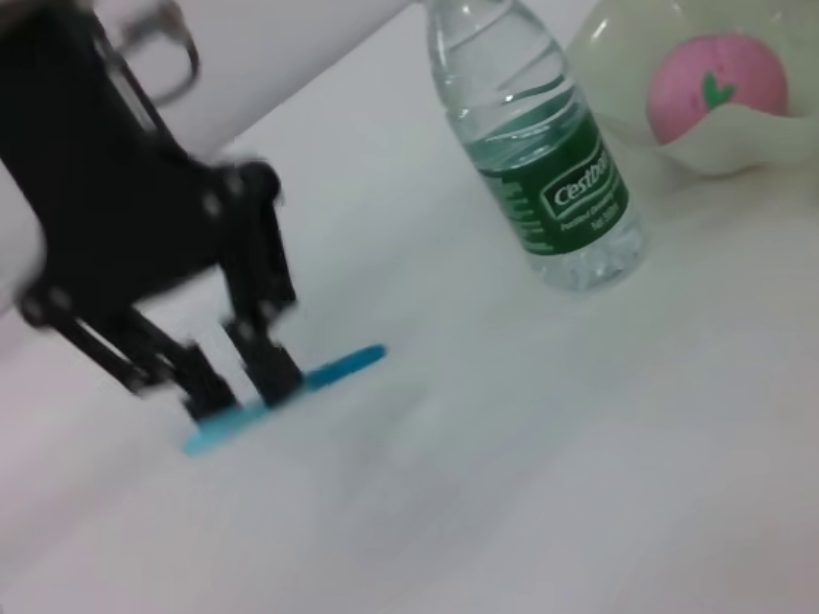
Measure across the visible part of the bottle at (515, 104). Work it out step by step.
Real span: about 5.3 cm
Edges: (455, 133), (571, 79)
Span in pixels = sqrt((571 - 455)^2 + (133 - 79)^2) = 128 px
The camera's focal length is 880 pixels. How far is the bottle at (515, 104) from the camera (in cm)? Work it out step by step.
Distance = focal length * real span / span in pixels = 880 * 5.3 / 128 = 36.4 cm
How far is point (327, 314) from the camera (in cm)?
52.7
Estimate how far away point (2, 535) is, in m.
0.514
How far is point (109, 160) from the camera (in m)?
0.277
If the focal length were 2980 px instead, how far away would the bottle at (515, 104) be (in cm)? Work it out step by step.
Distance = focal length * real span / span in pixels = 2980 * 5.3 / 128 = 123.4 cm
